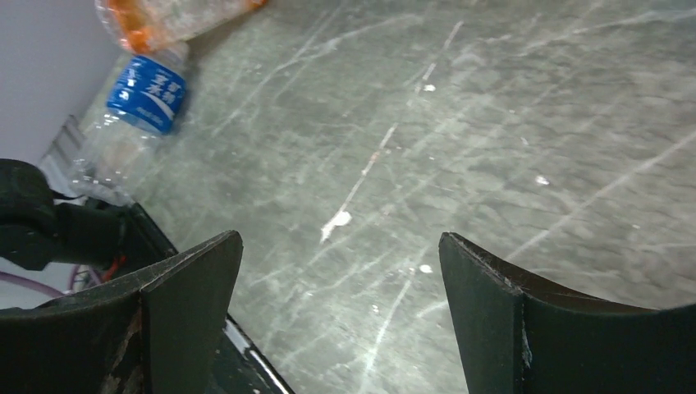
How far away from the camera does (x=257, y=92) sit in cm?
38.0

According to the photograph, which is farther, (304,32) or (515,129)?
(304,32)

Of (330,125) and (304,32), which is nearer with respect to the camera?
(330,125)

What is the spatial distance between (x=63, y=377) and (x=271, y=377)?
0.807 feet

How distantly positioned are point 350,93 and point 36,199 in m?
0.30

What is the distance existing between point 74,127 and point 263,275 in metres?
0.48

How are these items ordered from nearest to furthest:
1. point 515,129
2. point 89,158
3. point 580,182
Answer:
1. point 580,182
2. point 515,129
3. point 89,158

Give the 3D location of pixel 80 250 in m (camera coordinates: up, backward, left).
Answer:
(-0.057, -0.363, 0.283)

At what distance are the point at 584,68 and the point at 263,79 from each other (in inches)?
11.58

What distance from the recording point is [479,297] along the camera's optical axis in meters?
0.10

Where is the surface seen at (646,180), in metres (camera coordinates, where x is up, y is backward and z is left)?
(0.008, -0.202, -0.168)

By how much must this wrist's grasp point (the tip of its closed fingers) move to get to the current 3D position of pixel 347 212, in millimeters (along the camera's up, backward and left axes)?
(5, -139, 0)

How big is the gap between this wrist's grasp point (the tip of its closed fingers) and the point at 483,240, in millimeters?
125

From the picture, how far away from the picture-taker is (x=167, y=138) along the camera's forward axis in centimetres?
43.5

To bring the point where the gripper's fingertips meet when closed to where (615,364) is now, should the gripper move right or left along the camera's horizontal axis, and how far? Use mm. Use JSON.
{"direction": "right", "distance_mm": 45}

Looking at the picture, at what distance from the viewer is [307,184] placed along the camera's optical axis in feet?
1.03

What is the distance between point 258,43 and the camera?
15.85 inches

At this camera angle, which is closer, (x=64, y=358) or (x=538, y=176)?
(x=64, y=358)

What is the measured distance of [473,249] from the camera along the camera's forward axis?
0.12 metres

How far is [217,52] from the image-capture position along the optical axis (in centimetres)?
43.6

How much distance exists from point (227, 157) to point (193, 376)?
0.972ft

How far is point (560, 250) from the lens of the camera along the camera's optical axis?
21.2cm

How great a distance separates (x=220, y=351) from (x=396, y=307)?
6.61 inches

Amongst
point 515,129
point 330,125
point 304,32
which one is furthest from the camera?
point 304,32

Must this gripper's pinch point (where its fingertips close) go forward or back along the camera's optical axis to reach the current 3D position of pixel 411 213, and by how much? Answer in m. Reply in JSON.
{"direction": "forward", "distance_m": 0.113}

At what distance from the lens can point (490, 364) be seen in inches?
3.71

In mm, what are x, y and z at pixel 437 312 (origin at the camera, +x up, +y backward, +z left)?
(-77, -235, -55)
